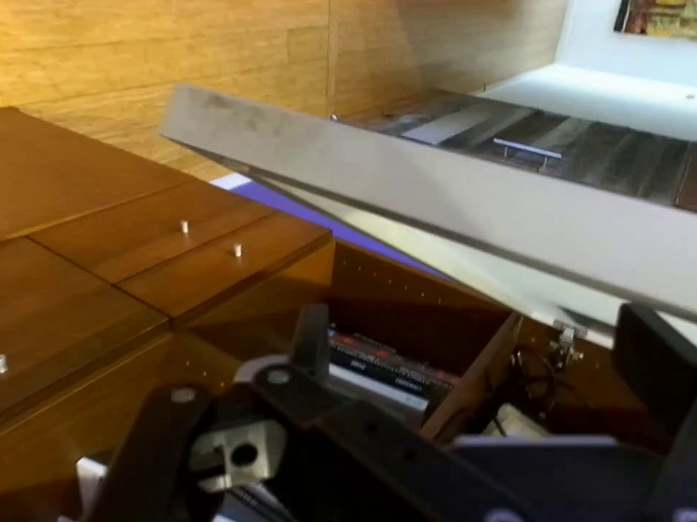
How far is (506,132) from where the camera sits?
8.656 feet

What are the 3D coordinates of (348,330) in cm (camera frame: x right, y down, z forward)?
(0.1, 12.4, 95.0)

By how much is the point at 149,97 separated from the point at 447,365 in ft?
4.262

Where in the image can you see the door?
[411,175]

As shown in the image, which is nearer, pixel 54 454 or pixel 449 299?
pixel 54 454

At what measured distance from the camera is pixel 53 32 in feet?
4.563

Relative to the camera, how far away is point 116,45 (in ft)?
5.023

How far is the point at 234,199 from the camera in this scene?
1.003 meters

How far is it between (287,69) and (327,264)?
1.410 metres

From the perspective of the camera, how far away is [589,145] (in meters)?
2.560

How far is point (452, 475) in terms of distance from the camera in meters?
0.077

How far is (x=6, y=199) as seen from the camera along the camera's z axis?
36.64 inches

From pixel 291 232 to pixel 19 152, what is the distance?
63.2 centimetres

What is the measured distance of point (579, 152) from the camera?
95.41 inches

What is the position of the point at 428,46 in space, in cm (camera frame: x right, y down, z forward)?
(43.8, -116.9, 289.1)

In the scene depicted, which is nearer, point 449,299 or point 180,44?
point 449,299

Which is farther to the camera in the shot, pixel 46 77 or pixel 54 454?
pixel 46 77

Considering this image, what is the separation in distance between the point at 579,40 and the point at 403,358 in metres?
4.804
